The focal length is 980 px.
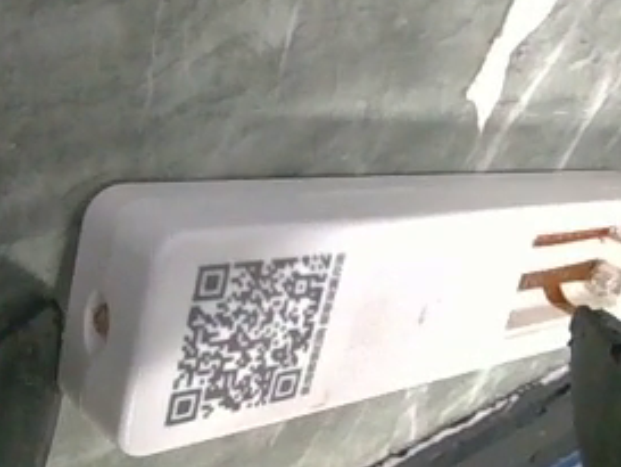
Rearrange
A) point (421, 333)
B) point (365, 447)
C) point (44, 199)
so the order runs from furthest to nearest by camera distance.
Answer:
point (365, 447), point (421, 333), point (44, 199)

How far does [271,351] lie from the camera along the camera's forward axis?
0.508 feet

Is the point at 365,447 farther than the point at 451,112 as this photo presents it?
Yes

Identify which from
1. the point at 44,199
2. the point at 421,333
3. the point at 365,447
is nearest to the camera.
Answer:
the point at 44,199

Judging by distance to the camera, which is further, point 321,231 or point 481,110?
point 481,110

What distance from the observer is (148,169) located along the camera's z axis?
0.15 metres

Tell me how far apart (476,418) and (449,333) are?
3.87 inches

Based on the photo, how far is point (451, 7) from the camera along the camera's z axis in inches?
6.59

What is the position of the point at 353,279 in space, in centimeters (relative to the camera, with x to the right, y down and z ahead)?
(0.7, 0.7, 15.9)

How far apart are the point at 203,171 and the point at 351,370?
0.146ft

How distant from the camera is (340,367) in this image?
170 millimetres

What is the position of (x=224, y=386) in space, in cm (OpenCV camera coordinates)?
(-1.3, 2.3, 15.2)

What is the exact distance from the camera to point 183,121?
147 mm

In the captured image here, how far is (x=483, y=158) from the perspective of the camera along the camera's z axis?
0.20 meters

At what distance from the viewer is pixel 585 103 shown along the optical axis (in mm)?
213

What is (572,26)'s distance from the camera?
0.630ft

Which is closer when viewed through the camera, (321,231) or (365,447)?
(321,231)

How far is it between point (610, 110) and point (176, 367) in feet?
0.42

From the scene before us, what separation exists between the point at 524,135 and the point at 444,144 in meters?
0.03

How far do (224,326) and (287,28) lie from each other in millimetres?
45

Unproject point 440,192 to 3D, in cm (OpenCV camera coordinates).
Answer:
(2.4, -0.8, 17.9)

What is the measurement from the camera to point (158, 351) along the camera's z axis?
0.14 m

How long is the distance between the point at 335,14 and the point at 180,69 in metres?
0.03
